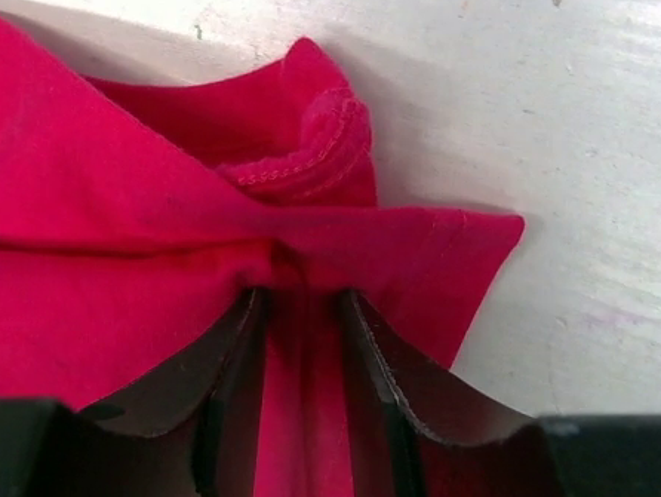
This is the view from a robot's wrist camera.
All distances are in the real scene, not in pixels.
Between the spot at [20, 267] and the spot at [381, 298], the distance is 9.8 cm.
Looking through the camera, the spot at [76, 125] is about 14.2 cm away.
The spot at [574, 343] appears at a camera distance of 14.4 cm.
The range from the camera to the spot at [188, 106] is 14.5 cm.
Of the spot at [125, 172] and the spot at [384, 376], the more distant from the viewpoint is the spot at [125, 172].
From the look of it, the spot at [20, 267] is 15.5 cm from the camera.
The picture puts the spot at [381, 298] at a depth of 14.4 cm.
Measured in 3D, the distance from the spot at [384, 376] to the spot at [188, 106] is 8.9 cm.
